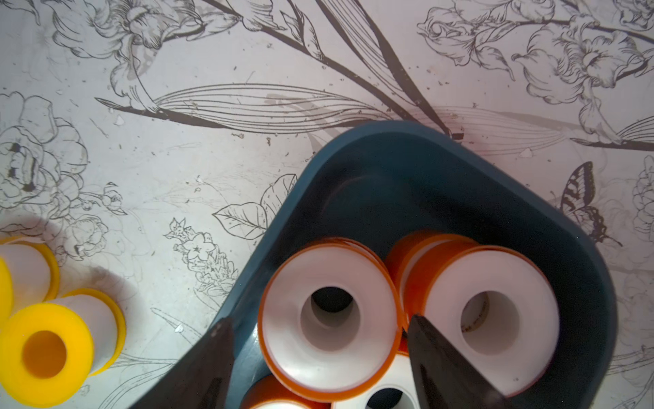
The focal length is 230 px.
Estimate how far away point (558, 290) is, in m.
0.125
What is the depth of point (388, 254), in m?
0.165
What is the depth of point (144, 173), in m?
0.170
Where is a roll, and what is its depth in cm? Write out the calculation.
Pixel: (328, 352)
Edges: (258, 322), (400, 322)
Apparent size = 400 - 258 = 142 px
Physical size ≈ 7.2 cm
Distance from the camera = focal length × physical size / apparent size = 230 × 7.2 / 142 = 11.7 cm
